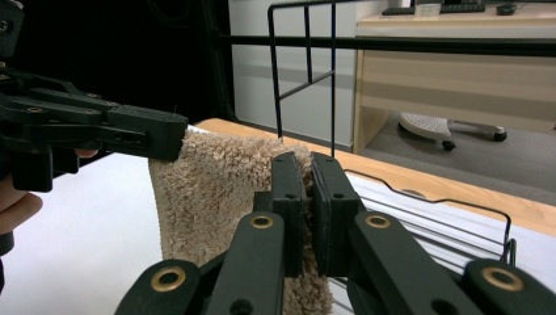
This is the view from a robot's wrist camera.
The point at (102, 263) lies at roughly 13.7 inches from the camera.
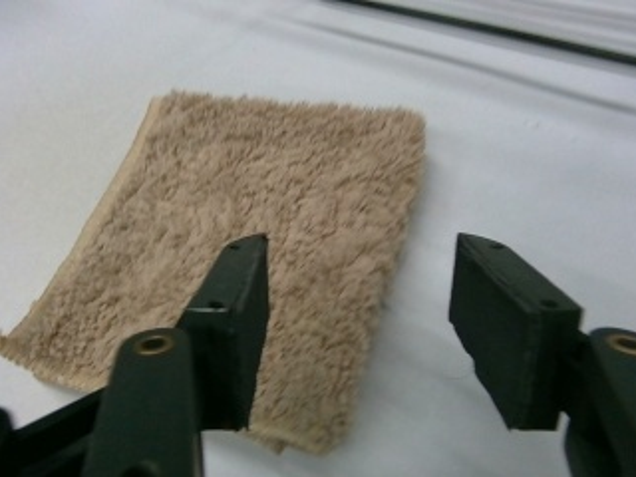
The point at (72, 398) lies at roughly 6.0 inches from the camera.
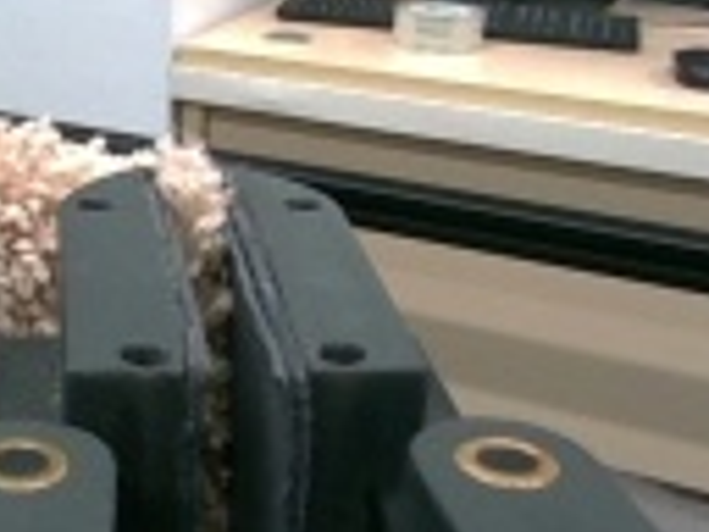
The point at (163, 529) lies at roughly 3.1 inches from the camera.
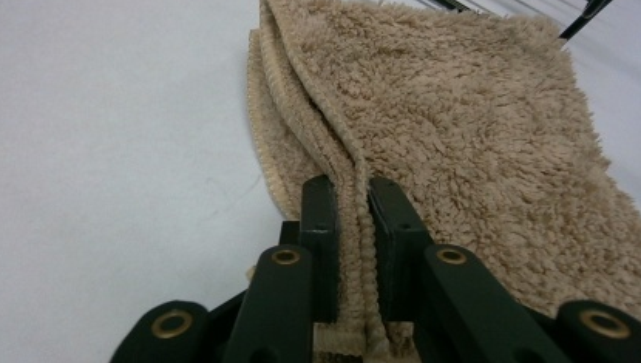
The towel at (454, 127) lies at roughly 4.3 inches from the camera.
